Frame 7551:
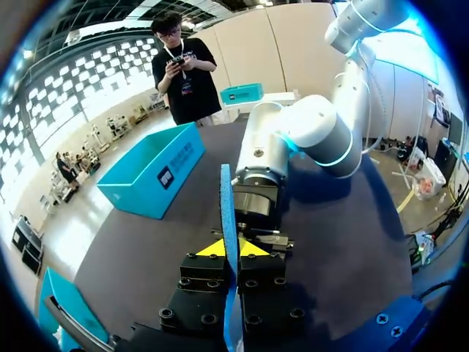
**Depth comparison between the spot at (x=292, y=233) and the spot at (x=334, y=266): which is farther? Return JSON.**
{"answer": "spot at (x=292, y=233)"}

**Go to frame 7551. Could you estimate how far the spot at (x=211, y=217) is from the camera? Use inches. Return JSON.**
{"answer_in": 14.7}

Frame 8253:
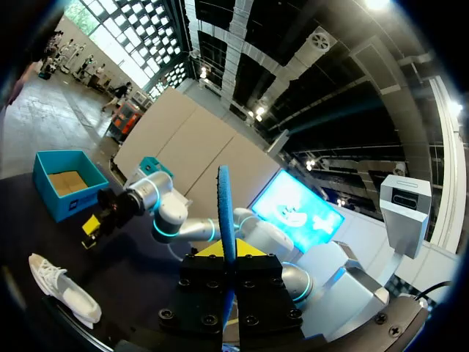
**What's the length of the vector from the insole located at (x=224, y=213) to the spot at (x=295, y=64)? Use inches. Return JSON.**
{"answer_in": 168.0}

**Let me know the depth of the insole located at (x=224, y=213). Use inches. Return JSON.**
{"answer_in": 3.5}

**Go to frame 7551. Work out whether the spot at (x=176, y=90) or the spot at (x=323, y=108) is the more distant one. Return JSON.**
{"answer": "spot at (x=176, y=90)"}

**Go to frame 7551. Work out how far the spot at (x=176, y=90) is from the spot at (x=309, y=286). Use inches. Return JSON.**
{"answer_in": 47.0}

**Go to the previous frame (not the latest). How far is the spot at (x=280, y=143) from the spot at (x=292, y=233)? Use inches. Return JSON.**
{"answer_in": 7.0}

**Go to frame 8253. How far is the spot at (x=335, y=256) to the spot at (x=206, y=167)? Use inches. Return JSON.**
{"answer_in": 77.7}

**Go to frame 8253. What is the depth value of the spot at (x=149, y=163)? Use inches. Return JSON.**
{"answer_in": 63.6}

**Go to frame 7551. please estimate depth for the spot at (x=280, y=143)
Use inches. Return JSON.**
{"answer_in": 10.3}

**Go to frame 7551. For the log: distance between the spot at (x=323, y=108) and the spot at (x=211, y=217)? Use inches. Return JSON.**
{"answer_in": 13.1}

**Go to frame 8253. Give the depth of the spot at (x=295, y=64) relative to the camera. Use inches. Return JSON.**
{"answer_in": 111.2}

